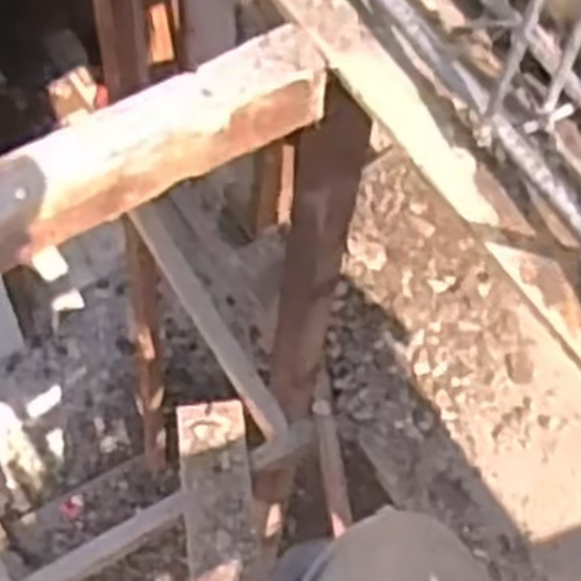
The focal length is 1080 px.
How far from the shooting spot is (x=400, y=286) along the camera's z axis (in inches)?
75.56

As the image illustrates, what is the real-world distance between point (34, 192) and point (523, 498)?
125.3cm

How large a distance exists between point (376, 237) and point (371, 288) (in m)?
0.096

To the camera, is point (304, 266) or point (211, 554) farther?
point (211, 554)

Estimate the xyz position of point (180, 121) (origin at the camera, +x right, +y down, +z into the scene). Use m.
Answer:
(-0.080, -0.121, 0.791)

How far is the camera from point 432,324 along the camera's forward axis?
6.240ft

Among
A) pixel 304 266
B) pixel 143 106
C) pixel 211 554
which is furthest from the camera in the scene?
pixel 211 554

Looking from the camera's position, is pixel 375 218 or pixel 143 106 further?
pixel 375 218

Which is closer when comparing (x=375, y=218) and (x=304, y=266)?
(x=304, y=266)

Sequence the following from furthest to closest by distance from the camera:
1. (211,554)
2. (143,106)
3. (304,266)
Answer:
1. (211,554)
2. (304,266)
3. (143,106)

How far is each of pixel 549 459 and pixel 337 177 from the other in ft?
2.402

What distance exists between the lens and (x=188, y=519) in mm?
1798

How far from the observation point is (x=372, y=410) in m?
1.849

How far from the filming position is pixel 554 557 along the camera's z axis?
1.724 m

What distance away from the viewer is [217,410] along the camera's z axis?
1883 millimetres

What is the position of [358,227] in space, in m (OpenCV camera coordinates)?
(0.116, -0.108, 1.933)

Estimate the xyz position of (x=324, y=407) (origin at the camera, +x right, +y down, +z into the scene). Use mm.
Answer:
(57, 196, 1811)

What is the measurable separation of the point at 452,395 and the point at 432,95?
1.119 metres

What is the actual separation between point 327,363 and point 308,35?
1.077 meters

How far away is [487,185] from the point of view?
0.758m

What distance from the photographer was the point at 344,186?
1.343 metres

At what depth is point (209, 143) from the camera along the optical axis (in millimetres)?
809

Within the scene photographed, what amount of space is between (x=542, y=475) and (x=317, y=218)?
0.711 meters
